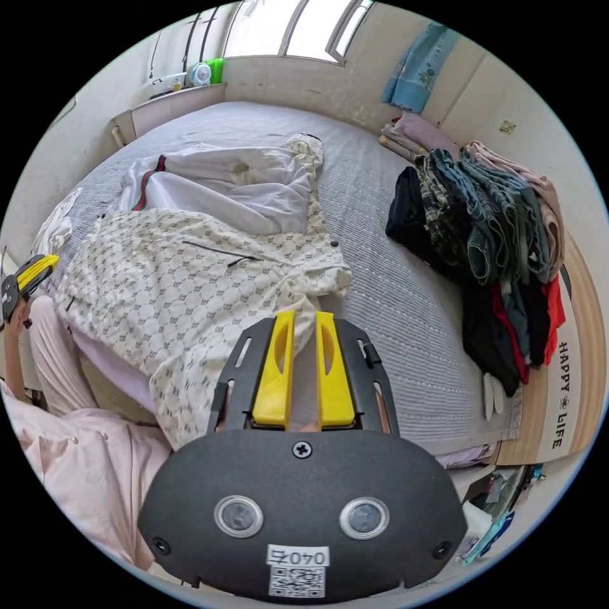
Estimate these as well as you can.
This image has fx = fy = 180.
Q: Of point column 446, row 300 and point column 254, row 291, which is a longer way from the camera? Tell me briefly.
A: Point column 446, row 300, by depth.
Q: Which is further into the scene, point column 457, row 318 or point column 245, row 299? Tell me briefly.
A: The more distant is point column 457, row 318.
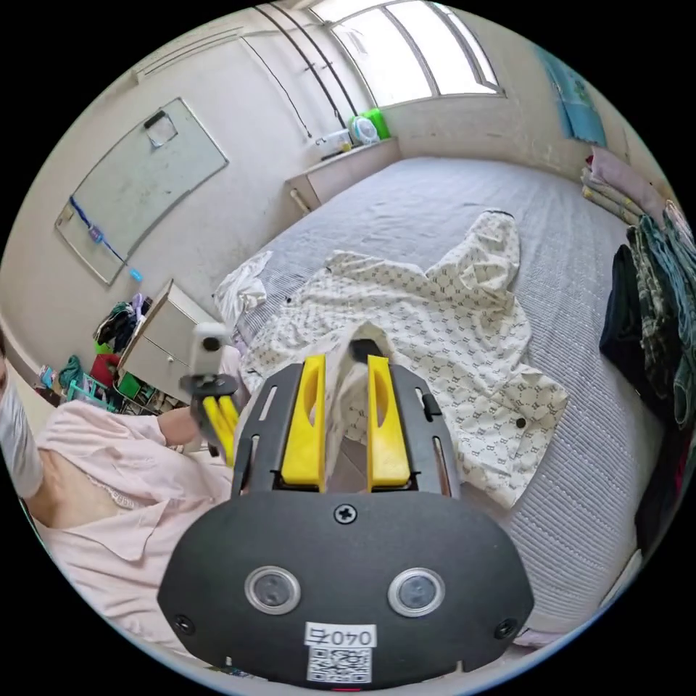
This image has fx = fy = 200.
Q: Of point column 345, row 199 and point column 483, row 192, which is a longer way from the camera? Tell me briefly.
A: Point column 345, row 199, by depth.
Q: Which is further into the scene, point column 512, row 280 or point column 523, row 407? Tell me briefly.
A: The more distant is point column 512, row 280.
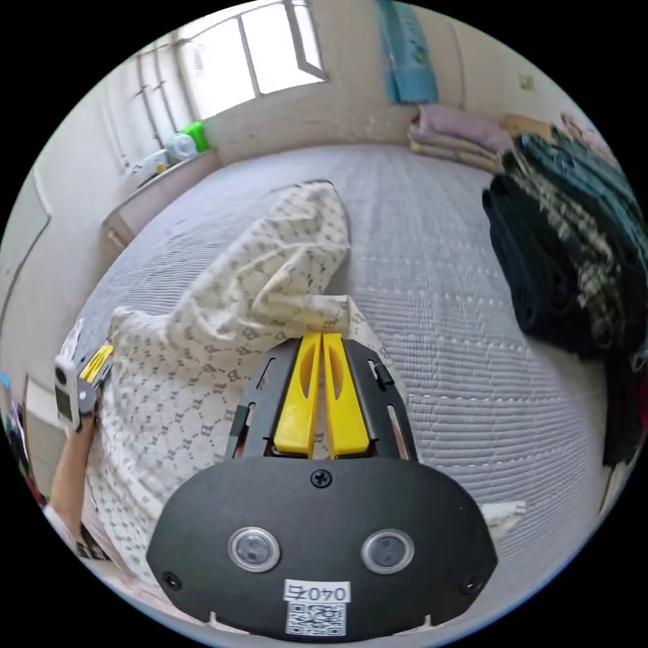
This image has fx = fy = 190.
Q: Of point column 456, row 360 and point column 490, row 293, which is a longer way from the camera? Tell me briefly.
A: Point column 490, row 293, by depth.
Q: Which is further into the scene, point column 182, row 209 or point column 193, row 238? Tell me briefly.
A: The more distant is point column 182, row 209.
